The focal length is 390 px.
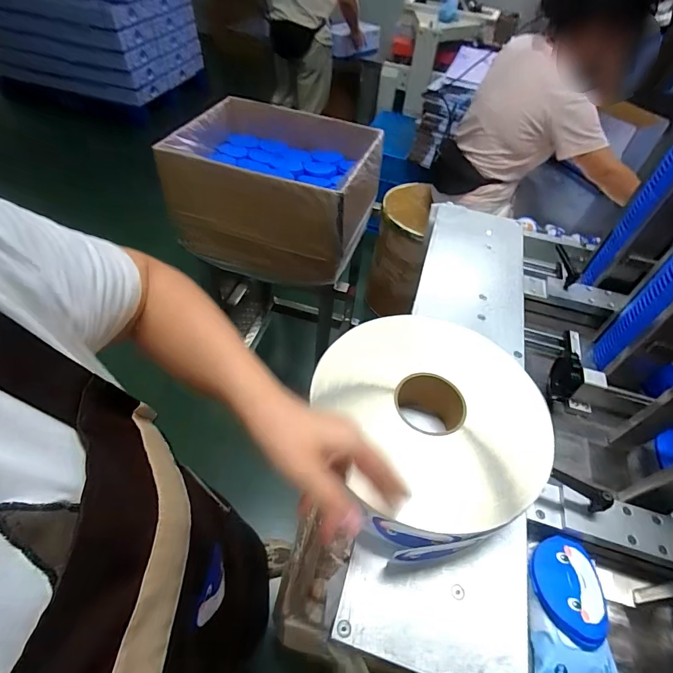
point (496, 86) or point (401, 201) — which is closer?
point (496, 86)

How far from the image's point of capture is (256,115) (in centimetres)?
111.7

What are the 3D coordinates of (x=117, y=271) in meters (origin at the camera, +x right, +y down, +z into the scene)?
(-0.178, -0.053, 0.318)

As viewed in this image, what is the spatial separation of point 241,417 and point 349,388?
7.56 inches

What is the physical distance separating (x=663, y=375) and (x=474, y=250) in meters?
0.366

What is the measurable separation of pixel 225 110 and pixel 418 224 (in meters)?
0.840

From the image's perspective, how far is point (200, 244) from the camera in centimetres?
108.5

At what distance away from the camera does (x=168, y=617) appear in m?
0.246

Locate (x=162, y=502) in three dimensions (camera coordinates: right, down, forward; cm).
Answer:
(-11.4, 10.9, 25.5)

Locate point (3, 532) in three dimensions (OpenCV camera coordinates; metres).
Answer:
(-0.154, 0.091, 0.181)

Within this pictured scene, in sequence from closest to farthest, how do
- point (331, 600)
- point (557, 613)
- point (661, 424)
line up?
point (557, 613), point (661, 424), point (331, 600)

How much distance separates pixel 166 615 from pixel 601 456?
57.7 centimetres

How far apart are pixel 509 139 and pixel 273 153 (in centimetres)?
72.5

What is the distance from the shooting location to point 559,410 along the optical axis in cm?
58.6

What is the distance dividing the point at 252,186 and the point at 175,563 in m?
0.809

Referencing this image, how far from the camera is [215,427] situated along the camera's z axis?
1217 mm

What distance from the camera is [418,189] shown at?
1644 millimetres

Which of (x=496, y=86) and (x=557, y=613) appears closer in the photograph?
(x=557, y=613)

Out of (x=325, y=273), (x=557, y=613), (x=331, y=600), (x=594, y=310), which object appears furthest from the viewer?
(x=331, y=600)

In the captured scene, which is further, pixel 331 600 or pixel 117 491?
pixel 331 600

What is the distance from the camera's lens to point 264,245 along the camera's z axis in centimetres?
101.2

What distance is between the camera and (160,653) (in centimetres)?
23.9

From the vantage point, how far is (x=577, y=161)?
1.207 metres
